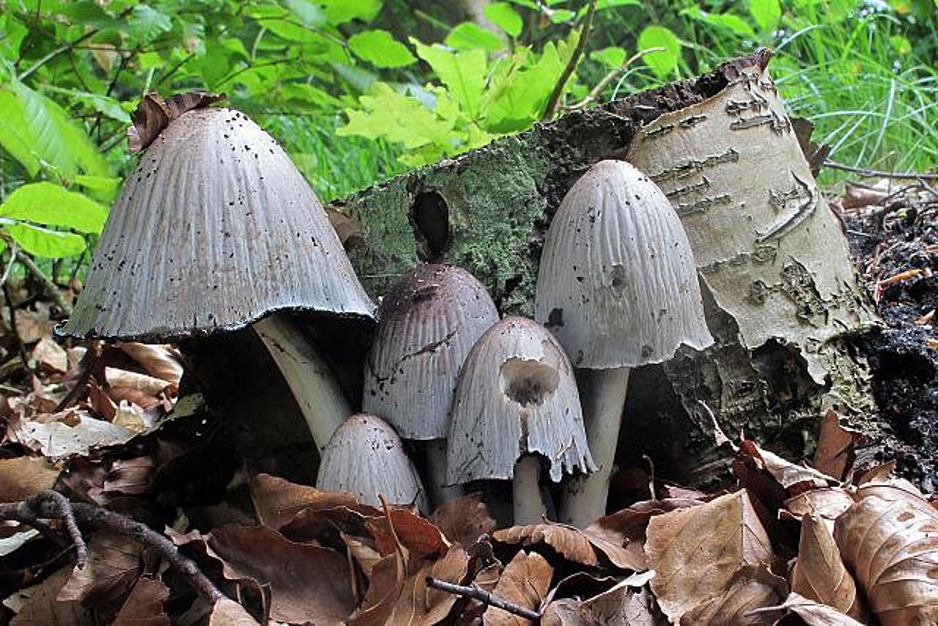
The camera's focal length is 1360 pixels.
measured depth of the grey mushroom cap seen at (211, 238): 36 cm
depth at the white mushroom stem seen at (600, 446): 39 cm
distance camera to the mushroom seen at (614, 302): 37 cm
